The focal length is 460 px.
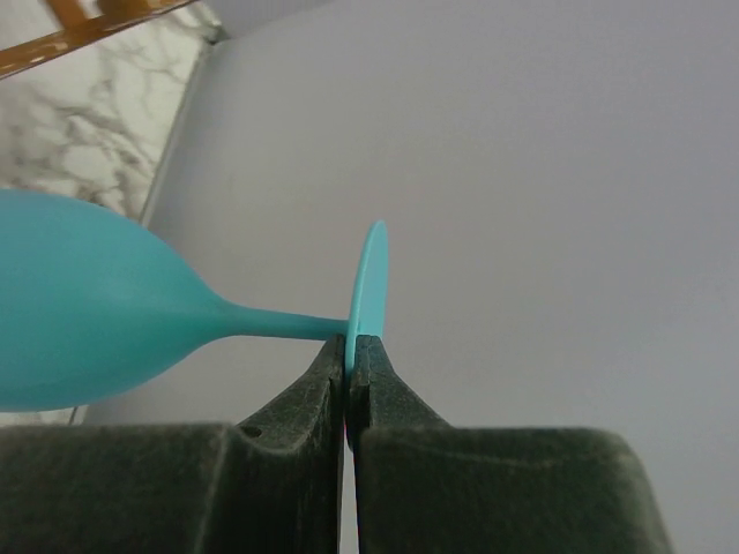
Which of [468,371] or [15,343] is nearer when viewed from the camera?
[15,343]

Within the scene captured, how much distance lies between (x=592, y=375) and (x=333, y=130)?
36.7 cm

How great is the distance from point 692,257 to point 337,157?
0.34m

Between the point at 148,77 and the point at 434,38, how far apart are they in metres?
0.34

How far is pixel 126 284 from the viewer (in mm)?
134

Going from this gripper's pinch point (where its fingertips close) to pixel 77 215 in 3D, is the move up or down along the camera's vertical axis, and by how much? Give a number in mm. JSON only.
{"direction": "up", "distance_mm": 38}

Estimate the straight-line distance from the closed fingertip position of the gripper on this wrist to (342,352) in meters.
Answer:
0.03

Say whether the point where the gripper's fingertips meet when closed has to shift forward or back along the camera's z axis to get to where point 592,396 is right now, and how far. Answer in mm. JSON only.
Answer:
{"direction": "forward", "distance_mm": 169}

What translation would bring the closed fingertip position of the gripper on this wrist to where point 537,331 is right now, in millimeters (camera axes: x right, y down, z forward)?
(135, 22, 201)

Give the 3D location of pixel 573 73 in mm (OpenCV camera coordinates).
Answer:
(188, -192, 420)

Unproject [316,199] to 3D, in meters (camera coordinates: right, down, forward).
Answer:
(-0.059, -0.086, 0.488)

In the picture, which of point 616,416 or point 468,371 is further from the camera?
point 468,371

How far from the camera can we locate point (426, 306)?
394 mm

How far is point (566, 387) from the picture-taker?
0.33 metres

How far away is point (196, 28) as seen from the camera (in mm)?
610

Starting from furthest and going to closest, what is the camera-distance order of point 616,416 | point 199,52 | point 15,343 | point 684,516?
point 199,52
point 616,416
point 684,516
point 15,343

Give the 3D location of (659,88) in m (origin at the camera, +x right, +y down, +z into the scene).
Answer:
(0.244, -0.162, 0.380)

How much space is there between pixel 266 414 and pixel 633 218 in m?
0.36

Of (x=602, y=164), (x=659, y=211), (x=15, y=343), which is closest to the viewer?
(x=15, y=343)

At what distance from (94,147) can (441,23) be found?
40.1cm

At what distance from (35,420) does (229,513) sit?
501mm

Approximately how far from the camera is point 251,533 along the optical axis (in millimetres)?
38

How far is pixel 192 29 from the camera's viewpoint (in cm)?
60.1

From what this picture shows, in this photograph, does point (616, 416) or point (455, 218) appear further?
point (455, 218)

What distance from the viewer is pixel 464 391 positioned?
0.36 metres

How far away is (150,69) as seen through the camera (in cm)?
53.9

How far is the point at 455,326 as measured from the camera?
0.38m
